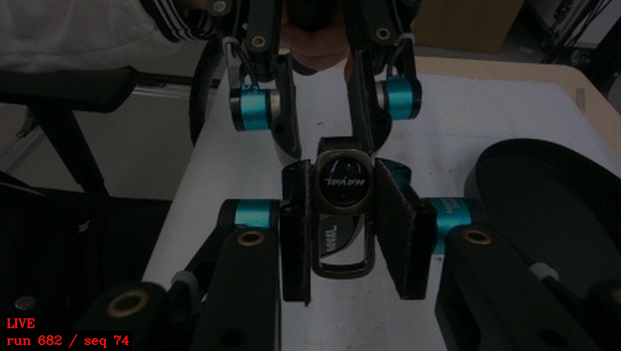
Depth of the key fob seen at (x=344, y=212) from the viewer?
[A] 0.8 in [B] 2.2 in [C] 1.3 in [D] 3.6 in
[D] 3.6 in
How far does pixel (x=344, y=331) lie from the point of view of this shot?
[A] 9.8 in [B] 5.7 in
[A] 9.8 in
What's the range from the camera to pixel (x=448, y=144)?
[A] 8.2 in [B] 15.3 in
[B] 15.3 in
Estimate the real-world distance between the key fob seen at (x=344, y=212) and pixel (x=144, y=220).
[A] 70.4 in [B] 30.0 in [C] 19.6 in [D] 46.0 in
[C] 19.6 in
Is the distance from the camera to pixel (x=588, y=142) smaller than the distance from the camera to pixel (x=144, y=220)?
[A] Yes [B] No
[A] Yes
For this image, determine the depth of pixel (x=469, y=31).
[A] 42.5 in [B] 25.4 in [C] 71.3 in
[C] 71.3 in
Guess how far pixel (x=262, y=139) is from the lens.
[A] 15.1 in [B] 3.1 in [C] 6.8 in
[A] 15.1 in
